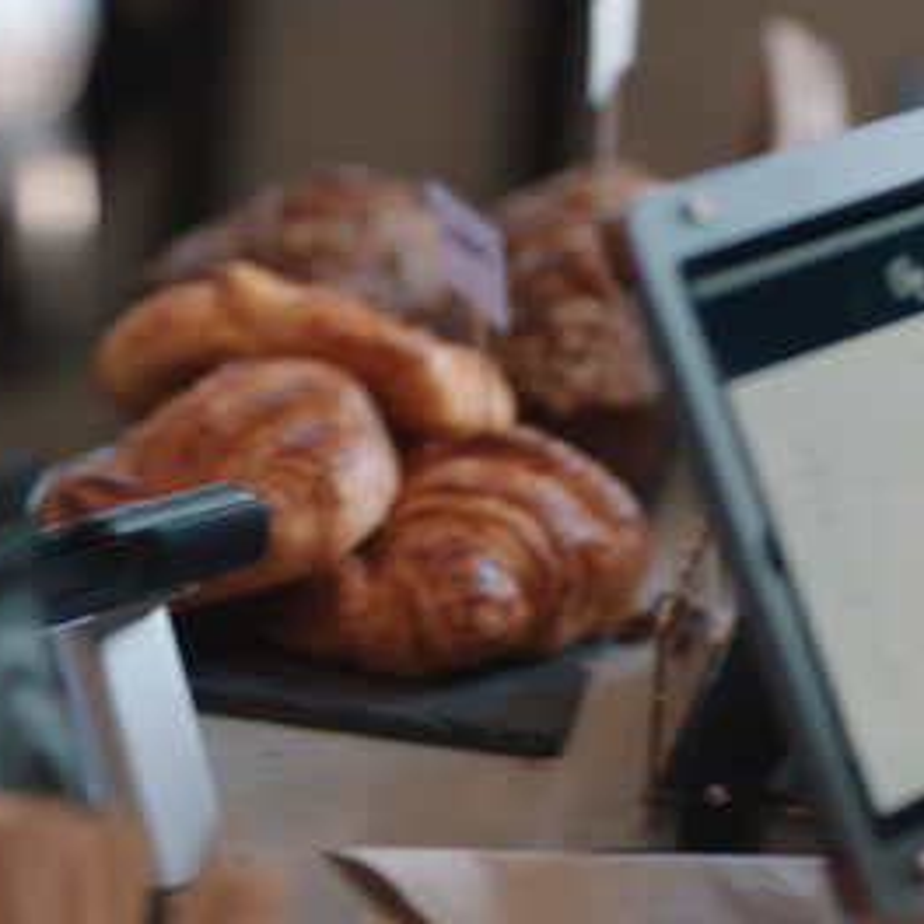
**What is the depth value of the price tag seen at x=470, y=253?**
44.6 inches

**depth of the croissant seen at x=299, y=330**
51.2 inches

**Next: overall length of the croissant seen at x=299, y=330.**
7.2 inches

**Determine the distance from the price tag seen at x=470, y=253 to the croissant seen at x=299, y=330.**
7.5 inches

